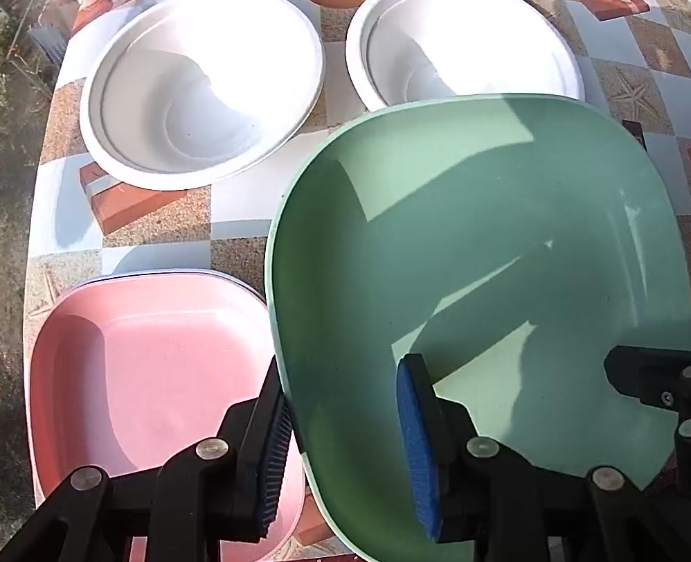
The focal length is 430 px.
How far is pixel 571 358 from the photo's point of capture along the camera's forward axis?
140 mm

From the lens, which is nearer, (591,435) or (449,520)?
(449,520)

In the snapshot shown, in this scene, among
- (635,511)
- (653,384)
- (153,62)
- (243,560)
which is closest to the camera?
(635,511)

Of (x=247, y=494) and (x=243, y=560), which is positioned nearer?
(x=247, y=494)

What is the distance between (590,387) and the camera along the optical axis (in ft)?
0.453

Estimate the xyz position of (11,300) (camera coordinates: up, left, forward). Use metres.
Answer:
(-0.055, 0.757, 0.750)

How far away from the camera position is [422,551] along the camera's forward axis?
0.368 feet

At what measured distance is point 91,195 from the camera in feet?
0.696

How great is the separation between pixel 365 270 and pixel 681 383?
4.26 inches

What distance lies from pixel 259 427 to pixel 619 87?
312 mm

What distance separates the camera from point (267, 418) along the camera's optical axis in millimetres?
93

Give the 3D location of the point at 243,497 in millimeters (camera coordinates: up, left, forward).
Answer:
(-40, 19, 70)

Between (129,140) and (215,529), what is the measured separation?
0.197 m

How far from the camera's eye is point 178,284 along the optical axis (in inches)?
7.18

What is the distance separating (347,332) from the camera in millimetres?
132

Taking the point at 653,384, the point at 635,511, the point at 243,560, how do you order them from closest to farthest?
1. the point at 635,511
2. the point at 653,384
3. the point at 243,560

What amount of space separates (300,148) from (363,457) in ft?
0.531

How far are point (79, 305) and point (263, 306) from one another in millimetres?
97

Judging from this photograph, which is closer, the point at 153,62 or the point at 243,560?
the point at 243,560

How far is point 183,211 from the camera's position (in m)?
0.215

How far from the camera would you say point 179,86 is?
225 mm

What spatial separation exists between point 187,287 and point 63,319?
7.2cm

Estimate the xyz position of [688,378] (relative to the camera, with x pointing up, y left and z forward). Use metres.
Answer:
(-0.031, -0.101, 0.094)
